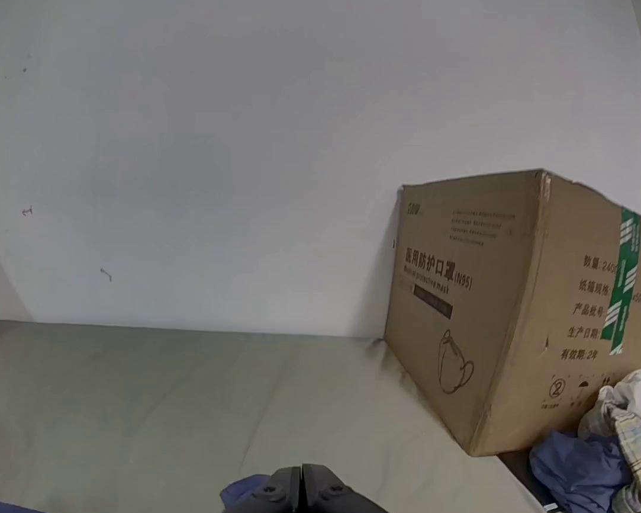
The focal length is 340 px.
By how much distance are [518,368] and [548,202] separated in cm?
26.5

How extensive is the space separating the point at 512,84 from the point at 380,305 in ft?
3.156

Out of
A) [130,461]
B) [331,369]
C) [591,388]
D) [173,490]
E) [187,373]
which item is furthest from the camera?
[331,369]

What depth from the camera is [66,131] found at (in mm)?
871

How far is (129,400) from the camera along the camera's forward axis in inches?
21.73

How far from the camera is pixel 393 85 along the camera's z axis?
98.9 centimetres

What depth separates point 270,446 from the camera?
0.481 metres

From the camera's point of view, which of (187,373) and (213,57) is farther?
(213,57)

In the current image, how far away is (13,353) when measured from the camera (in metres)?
0.647

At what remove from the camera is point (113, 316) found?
96.8 centimetres

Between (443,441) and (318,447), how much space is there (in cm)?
23.8

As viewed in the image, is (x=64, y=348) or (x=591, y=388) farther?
(x=64, y=348)

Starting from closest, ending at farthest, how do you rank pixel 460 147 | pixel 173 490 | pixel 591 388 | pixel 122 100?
1. pixel 173 490
2. pixel 591 388
3. pixel 122 100
4. pixel 460 147

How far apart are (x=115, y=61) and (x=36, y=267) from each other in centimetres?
74.2

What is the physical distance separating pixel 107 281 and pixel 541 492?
49.11 inches

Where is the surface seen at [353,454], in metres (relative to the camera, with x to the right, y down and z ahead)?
(0.056, 0.317, 0.480)

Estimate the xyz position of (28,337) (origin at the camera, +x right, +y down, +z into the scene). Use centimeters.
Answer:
(-91.4, 20.2, 76.6)

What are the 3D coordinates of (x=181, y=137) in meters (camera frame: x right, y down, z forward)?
(-0.409, -0.373, 0.935)

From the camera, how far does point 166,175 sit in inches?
37.10

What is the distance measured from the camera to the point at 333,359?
861mm

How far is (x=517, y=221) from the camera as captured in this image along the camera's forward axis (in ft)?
1.585

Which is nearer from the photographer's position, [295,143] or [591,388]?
[591,388]

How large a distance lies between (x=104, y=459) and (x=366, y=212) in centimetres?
92.0
